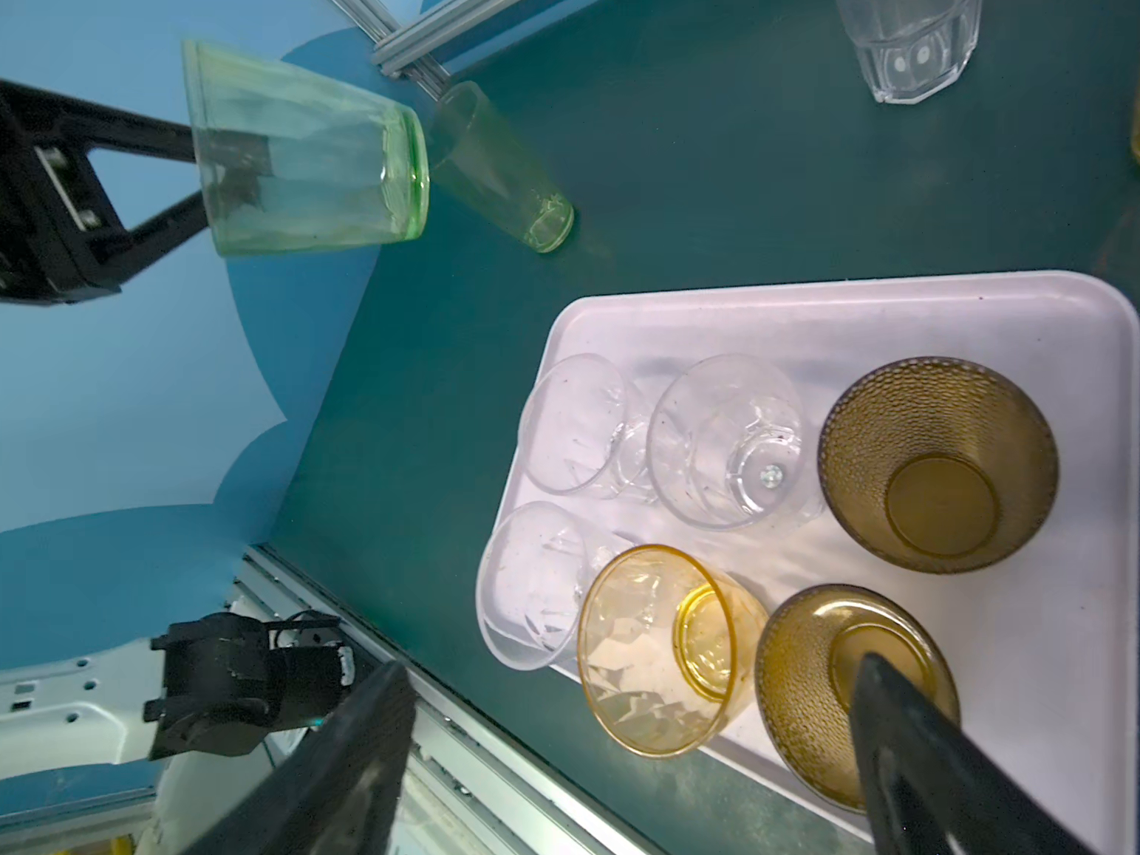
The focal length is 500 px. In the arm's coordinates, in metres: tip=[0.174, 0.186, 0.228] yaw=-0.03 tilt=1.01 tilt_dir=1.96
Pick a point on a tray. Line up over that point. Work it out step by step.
Tray: at (1033, 625)
Where the gripper would land: (844, 670)
Offset right in the picture ≈ 0.084 m
Offset up in the picture ≈ 0.019 m
Picture right, in the arm's axes = (cos(yaw), sin(yaw)) = (cos(-0.03), sin(-0.03)) = (1.000, -0.030)
Picture up, in the arm's axes = (-sin(yaw), cos(yaw)) = (0.030, 1.000)
Move = offset right × picture right + offset up × picture up = 0.084 × (1.000, -0.030) + 0.019 × (0.030, 1.000) = (0.085, 0.016) m
Goal = tip + move = (0.174, 0.186) + (0.085, 0.016) = (0.259, 0.202) m
Distance to move = √(0.085² + 0.016²) = 0.086 m
Lined up already (within 0.02 m)? 0.086 ≥ 0.02, so no
